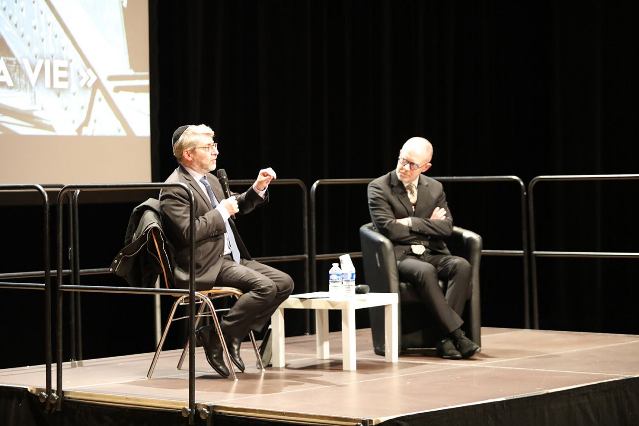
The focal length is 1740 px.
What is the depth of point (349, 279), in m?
8.14
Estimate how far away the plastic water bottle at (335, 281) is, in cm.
815.1
